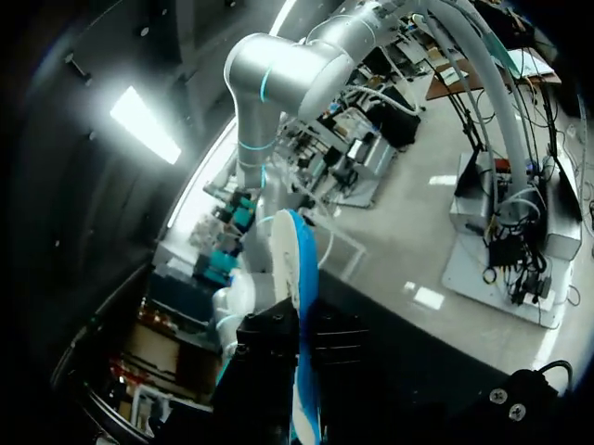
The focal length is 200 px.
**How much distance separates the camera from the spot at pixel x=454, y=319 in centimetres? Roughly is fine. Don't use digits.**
seventy centimetres

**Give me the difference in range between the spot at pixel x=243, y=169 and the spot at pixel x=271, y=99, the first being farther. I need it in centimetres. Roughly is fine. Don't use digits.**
twenty-one centimetres

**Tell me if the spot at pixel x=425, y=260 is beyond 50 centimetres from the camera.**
yes

